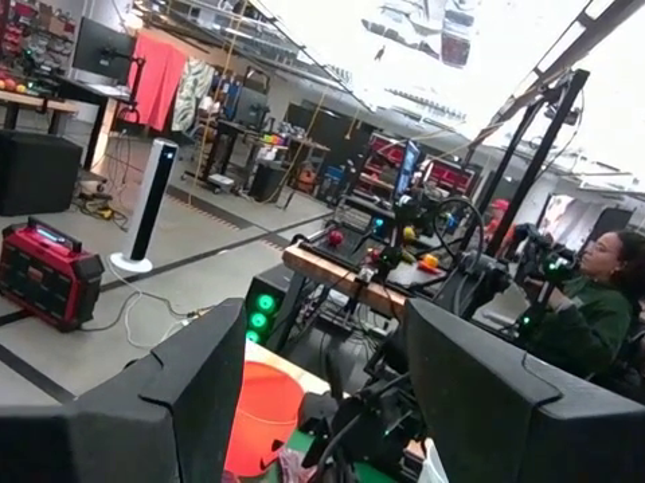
<question>So how far is the surface at 89,362 from the surface at 343,20? [m]</question>
<answer>Around 4.51 metres.</answer>
<question>Where along the depth axis is the surface at 212,177, counting from the camera? [m]</question>
<answer>That's 5.58 metres.</answer>
<question>Judging from the image, how far is the surface at 214,193 from the surface at 212,177? [m]</question>
<answer>Somewhere around 0.27 metres.</answer>
<question>What's the camera's distance to the surface at 16,450? [m]</question>
<answer>Somewhere near 0.03 metres.</answer>
